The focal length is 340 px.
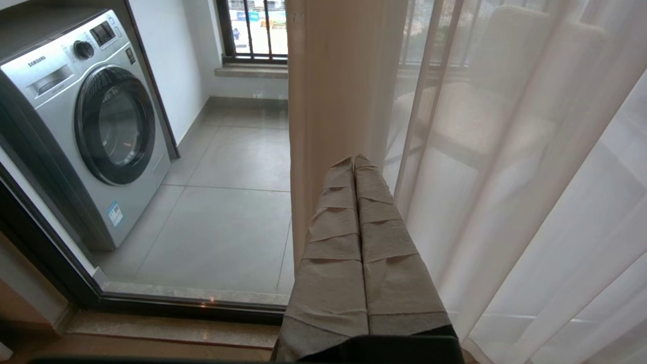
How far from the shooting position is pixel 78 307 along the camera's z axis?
1.203m

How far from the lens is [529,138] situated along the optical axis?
1.794 ft

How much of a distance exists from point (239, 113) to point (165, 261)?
1.062 metres

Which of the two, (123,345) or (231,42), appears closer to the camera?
(123,345)

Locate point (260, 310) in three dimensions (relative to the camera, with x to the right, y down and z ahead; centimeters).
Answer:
(-21.9, 44.9, 117.2)

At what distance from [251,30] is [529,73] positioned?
1861mm

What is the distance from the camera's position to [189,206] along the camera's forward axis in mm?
1608

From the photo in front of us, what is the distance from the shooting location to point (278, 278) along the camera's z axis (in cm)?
134.3

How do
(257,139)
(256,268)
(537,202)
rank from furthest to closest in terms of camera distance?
(257,139) → (256,268) → (537,202)

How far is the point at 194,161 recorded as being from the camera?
1.826 meters

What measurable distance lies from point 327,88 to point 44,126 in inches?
41.54

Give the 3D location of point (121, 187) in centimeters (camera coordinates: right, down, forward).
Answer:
(-81.7, 2.4, 136.7)

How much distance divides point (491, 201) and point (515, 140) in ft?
0.449

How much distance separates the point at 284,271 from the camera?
53.75 inches

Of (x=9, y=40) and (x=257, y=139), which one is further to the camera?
(x=257, y=139)

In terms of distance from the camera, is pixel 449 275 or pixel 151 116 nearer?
pixel 449 275

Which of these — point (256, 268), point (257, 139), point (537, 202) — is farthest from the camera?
point (257, 139)

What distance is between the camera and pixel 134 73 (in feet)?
4.592

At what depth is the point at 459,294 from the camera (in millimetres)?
812

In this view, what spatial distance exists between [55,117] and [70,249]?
42.2 cm

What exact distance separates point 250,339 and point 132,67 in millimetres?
1169

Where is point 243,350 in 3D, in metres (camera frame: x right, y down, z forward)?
(-0.269, 0.565, 1.120)

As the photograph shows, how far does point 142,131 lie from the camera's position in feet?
4.871
